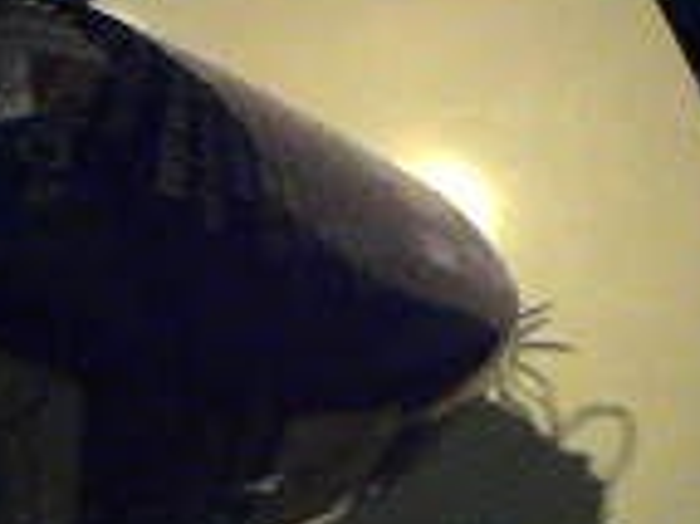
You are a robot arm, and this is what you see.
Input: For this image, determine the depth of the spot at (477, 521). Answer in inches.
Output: 8.1
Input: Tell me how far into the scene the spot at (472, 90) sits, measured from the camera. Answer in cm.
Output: 27.0
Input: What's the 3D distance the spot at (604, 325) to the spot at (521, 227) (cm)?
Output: 9.1
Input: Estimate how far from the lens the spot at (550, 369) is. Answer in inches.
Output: 8.4
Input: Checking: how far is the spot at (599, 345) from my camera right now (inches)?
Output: 8.2
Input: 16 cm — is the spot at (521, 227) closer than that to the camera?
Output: no
